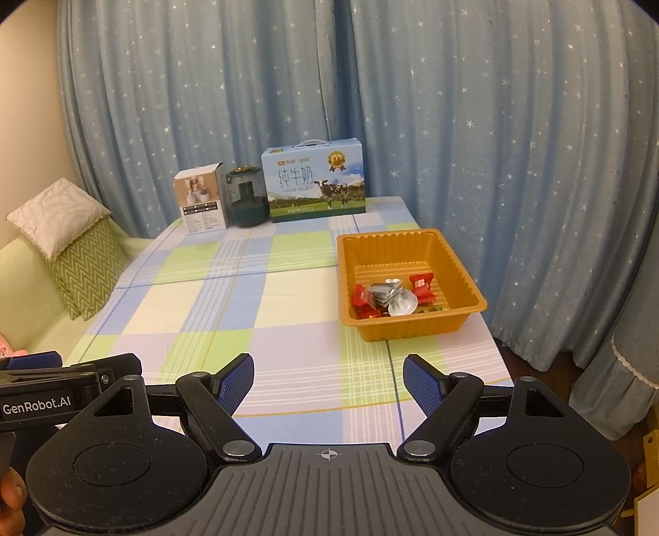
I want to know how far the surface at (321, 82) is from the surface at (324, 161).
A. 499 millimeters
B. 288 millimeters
B. 288 millimeters
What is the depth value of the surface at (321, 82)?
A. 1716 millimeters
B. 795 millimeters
B. 795 millimeters
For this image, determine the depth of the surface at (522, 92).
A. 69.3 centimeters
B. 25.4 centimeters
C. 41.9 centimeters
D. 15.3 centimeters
A. 69.3 centimeters
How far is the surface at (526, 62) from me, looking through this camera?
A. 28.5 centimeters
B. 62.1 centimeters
B. 62.1 centimeters
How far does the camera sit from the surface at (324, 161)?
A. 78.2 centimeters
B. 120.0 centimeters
A. 78.2 centimeters
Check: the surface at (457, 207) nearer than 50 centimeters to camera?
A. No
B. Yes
A. No
